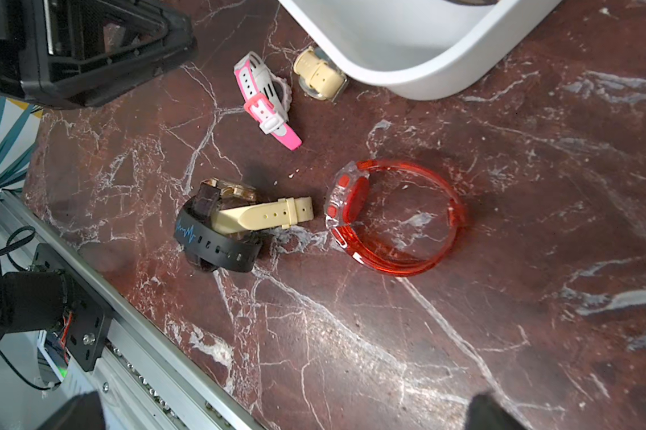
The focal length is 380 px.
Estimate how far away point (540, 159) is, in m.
0.200
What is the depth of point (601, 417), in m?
0.173
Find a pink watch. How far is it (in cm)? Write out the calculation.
Location: (265, 107)
Edge pixels: (242, 58), (281, 142)
Size in the image = √((281 - 242)² + (142 - 58)²) = 93 px
Actual size ≈ 6.6 cm
Depth = focal length × actual size / size in the image = 380 × 6.6 / 93 = 27.0 cm
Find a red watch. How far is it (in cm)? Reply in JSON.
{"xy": [349, 192], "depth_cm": 22.8}
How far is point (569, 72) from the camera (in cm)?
19.7
